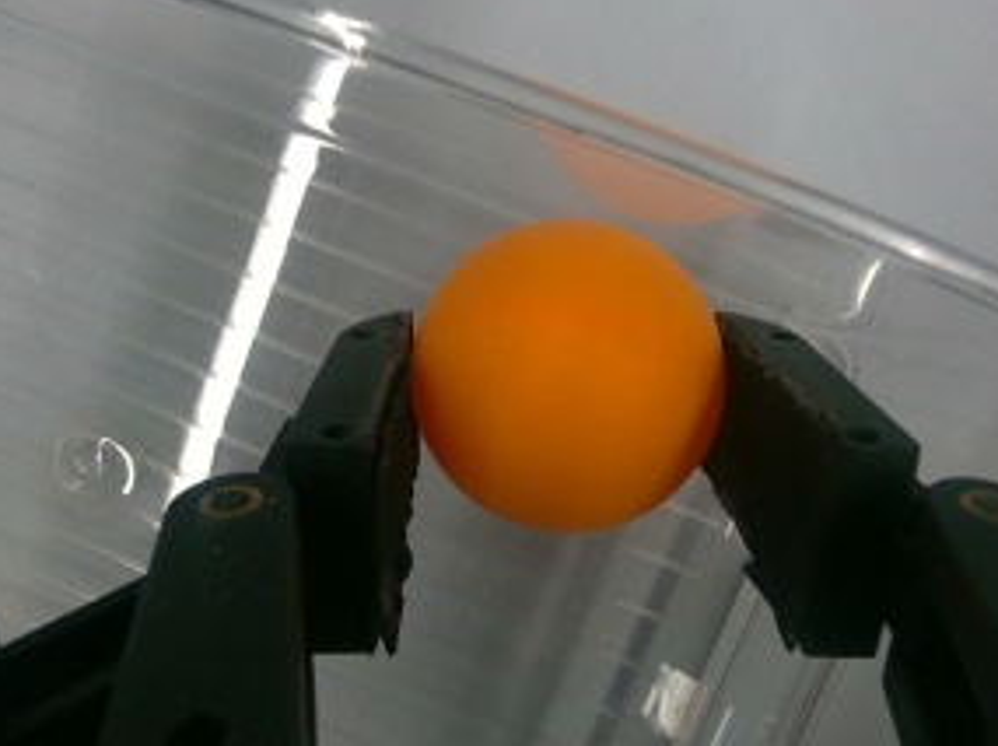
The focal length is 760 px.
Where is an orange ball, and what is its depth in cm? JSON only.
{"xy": [565, 337], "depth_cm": 7.7}
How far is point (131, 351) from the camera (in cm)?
15.2
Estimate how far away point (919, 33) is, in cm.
13.6
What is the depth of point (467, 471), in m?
0.081
